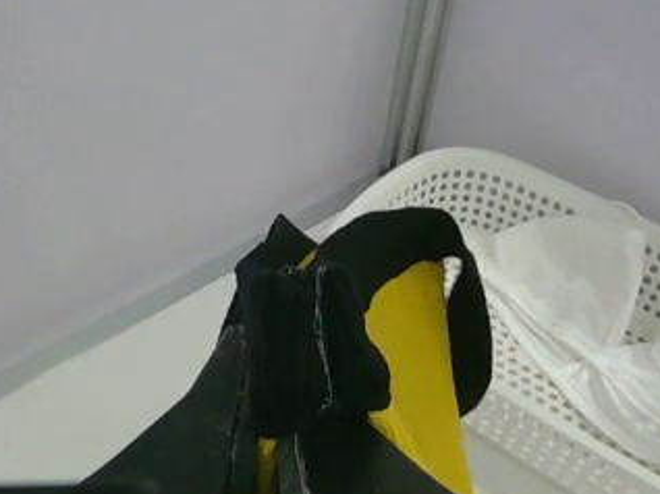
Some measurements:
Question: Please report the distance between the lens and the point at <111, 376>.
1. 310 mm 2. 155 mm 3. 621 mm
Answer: 3

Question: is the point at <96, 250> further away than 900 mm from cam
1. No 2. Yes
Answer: 1

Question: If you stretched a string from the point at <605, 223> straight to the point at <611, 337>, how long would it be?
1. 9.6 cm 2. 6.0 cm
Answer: 1

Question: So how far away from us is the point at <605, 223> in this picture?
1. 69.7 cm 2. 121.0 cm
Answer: 1

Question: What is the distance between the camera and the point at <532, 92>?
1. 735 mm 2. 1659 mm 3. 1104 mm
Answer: 1

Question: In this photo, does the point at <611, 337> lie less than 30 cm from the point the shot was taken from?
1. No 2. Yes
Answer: 1

